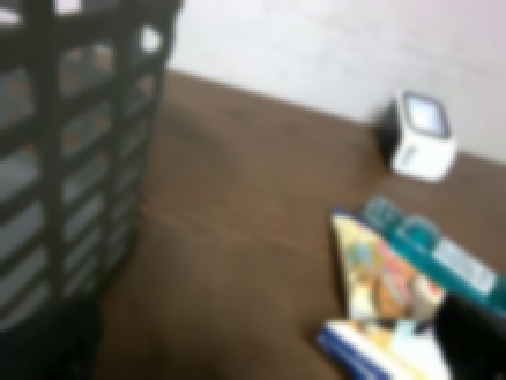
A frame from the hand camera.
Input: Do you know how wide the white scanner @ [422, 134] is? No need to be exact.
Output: 12 cm
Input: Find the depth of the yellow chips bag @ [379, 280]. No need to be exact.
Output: 27 cm
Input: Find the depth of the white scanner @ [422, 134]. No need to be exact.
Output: 47 cm
